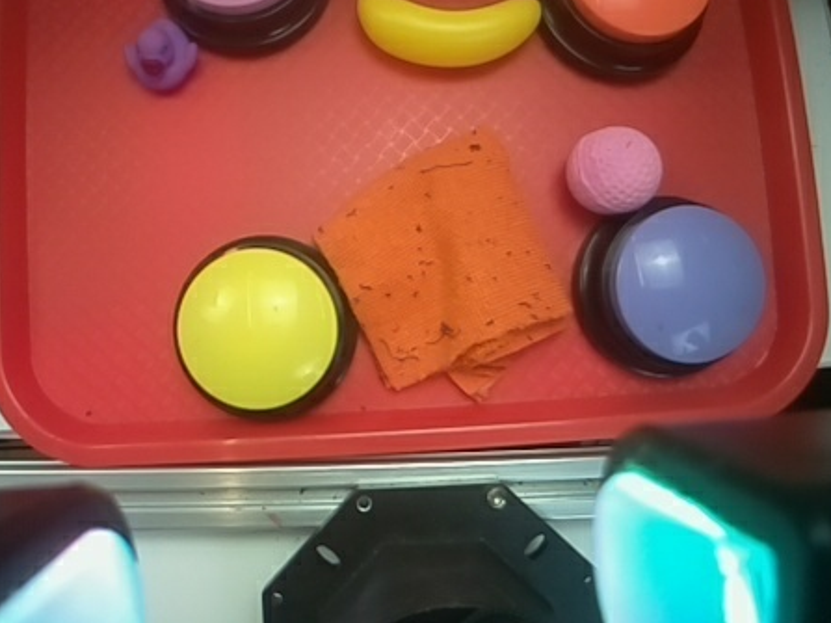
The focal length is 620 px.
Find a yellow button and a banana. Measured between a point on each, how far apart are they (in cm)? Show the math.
Yellow button: pixel (257, 328), depth ≈ 26.5 cm
Banana: pixel (448, 25), depth ≈ 28.5 cm
Offset in the image plane ≈ 16.5 cm
Depth offset = 28.5 - 26.5 = 2.0 cm
Total distance = √(offset in the image plane² + depth offset²) = √(16.5² + 2.0²) = 16.6 cm
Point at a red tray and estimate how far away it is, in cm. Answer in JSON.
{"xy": [34, 408], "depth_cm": 29.0}
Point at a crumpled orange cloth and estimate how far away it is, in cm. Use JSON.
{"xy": [445, 263], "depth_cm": 28.3}
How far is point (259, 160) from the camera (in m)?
0.305
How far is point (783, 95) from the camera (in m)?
0.296
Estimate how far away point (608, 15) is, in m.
0.276
